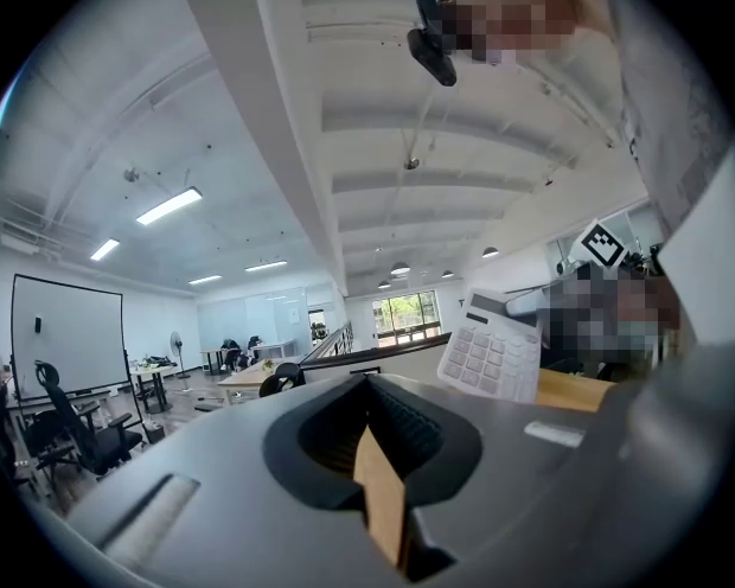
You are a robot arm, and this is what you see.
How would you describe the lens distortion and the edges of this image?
Strong fisheye distortion with dark corners.
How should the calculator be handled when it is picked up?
It should be gripped gently by its edges, avoiding pressure on the keys and the display.
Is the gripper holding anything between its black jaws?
No, nothing appears to be held between the black jaws.
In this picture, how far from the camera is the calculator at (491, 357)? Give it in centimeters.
19 cm
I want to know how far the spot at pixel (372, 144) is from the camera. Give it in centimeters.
247 cm
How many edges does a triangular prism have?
A triangular prism has nine edges.
